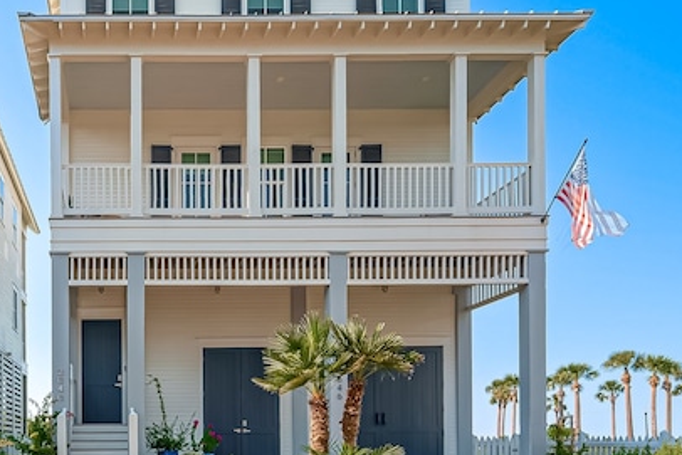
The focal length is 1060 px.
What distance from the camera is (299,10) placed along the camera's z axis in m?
22.6

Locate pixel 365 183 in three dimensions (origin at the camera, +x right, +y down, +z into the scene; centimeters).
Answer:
(48, -87, 2102)

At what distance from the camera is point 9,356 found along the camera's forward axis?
118ft

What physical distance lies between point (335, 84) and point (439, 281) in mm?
4265

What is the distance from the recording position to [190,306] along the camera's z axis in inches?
890

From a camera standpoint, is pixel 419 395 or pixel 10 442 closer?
pixel 10 442

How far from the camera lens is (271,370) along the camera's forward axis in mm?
13215

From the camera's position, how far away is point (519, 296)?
20816 millimetres

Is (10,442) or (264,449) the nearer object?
(10,442)

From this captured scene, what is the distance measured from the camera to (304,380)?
12704 mm

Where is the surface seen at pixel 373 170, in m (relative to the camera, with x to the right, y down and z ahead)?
(0.69, -1.21, 22.49)

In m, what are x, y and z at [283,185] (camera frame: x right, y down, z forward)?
(-1.18, -0.85, 21.38)

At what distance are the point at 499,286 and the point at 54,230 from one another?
28.7ft

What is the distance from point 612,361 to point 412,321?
40234 millimetres

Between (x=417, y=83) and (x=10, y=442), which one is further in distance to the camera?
(x=417, y=83)

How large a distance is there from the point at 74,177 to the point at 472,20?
8196 millimetres

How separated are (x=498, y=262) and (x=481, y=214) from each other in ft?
3.30

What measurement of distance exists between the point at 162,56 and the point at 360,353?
31.0 feet

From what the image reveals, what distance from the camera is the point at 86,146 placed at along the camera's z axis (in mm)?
22949

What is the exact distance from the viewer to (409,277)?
2049 cm

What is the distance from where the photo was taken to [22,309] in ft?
135
